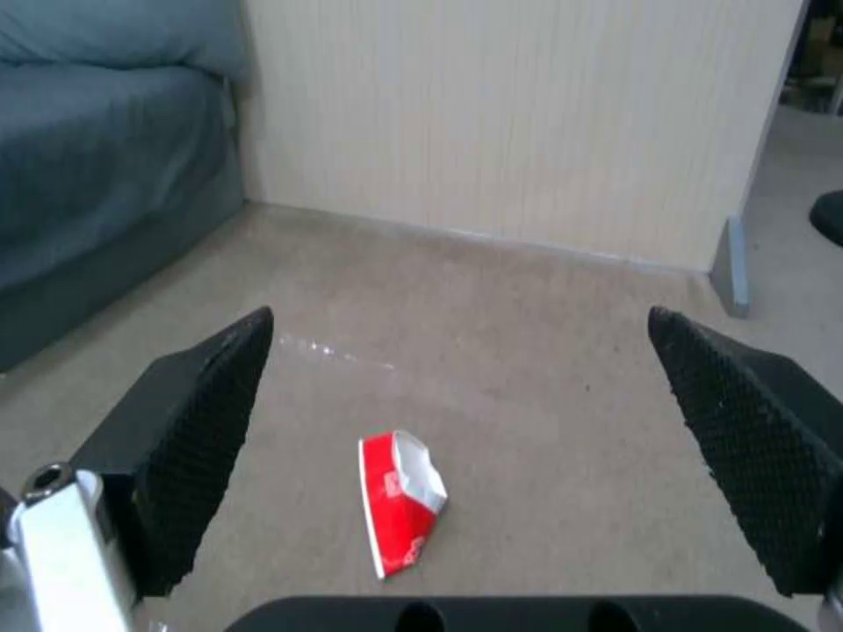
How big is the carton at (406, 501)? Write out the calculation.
Actual size: about 10.8 cm
Endpoints: (363, 509), (447, 494)
Apparent size = sqrt((447 - 363)^2 + (509 - 494)^2) = 85 px
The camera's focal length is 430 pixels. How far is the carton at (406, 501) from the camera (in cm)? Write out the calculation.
Depth = focal length * actual size / apparent size = 430 * 10.8 / 85 = 54.6 cm
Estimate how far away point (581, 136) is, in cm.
92.2
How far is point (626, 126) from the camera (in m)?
0.886
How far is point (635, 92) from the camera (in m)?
0.854
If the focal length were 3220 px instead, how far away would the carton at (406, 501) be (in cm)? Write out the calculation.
Depth = focal length * actual size / apparent size = 3220 * 10.8 / 85 = 409.1 cm
